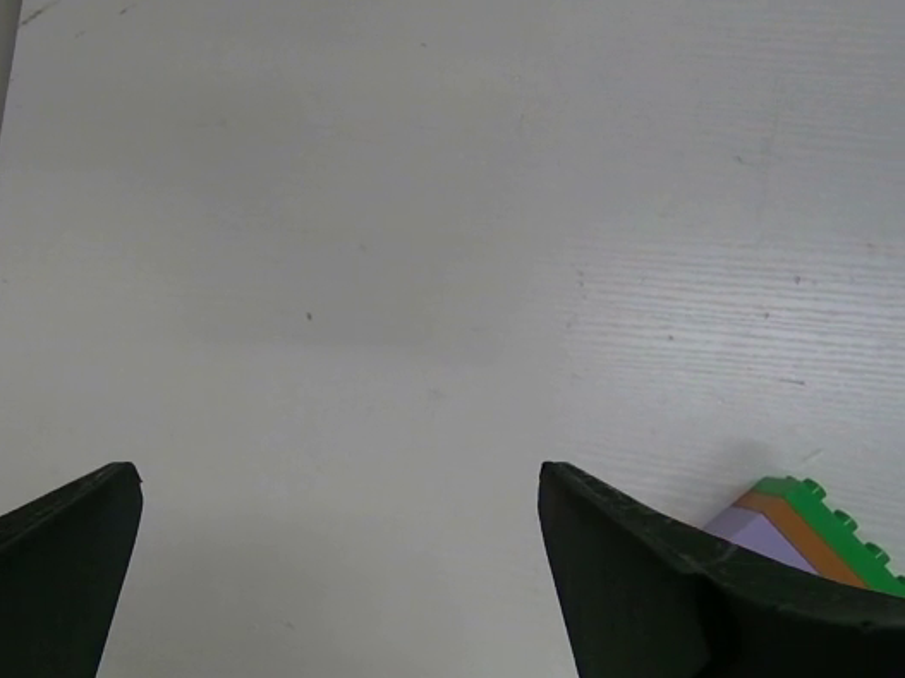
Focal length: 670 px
Would the NumPy slice img[:, :img.shape[1] // 2] include the purple lego at column 746, row 529?
A: no
B: yes
Answer: A
Which gripper side, left or right, should face away from the purple lego at column 746, row 529 for a sideways push, as the camera sees it?
A: right
B: left
Answer: B
Suppose a hand presses on the camera-view left side of the green lego at column 833, row 526 and shoves it sideways; will the green lego at column 833, row 526 go away from the gripper or toward the gripper?
A: toward the gripper
B: away from the gripper
Answer: B
